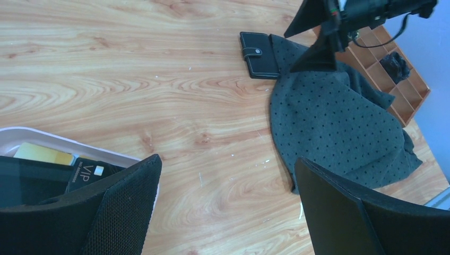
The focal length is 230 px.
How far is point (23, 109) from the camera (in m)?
0.289
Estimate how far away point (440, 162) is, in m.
0.717
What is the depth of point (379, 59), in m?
0.640
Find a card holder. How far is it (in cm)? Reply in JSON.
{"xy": [258, 55], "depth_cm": 47.4}
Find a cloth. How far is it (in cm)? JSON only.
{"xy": [335, 127], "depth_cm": 45.3}
